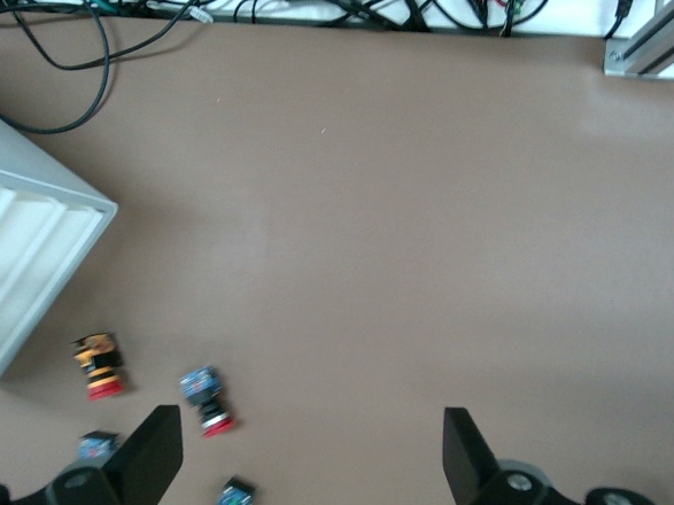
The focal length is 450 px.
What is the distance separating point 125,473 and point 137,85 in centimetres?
56.9

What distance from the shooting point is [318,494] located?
52.1cm

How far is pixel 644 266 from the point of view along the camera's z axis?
0.504 m

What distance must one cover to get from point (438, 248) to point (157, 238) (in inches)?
13.59

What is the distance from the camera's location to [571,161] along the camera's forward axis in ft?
1.701

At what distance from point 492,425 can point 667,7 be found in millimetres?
463

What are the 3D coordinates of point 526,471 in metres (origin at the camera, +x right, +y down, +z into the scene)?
(0.047, 0.054, 0.108)

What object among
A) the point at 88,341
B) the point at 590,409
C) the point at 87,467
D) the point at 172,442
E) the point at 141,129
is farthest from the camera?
the point at 141,129

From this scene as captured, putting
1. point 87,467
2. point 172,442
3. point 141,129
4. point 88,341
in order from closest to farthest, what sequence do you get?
point 87,467 → point 172,442 → point 88,341 → point 141,129

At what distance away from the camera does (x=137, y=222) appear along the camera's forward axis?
1.842 feet

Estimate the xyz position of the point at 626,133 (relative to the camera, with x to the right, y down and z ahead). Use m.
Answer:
(0.337, -0.138, 0.515)

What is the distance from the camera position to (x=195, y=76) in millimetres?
566

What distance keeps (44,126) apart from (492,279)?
1.960ft

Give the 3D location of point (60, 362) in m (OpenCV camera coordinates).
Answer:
(-0.352, 0.140, 0.561)

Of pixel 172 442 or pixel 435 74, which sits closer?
pixel 172 442

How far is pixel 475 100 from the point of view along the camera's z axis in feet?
1.747

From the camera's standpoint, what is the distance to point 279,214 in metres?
0.545

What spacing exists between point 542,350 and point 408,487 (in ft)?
0.734

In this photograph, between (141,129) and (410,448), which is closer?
(410,448)

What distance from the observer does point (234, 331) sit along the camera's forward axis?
0.542 metres

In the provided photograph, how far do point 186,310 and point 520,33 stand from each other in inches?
20.74

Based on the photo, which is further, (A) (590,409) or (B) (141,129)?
(B) (141,129)

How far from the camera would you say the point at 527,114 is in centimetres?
52.6
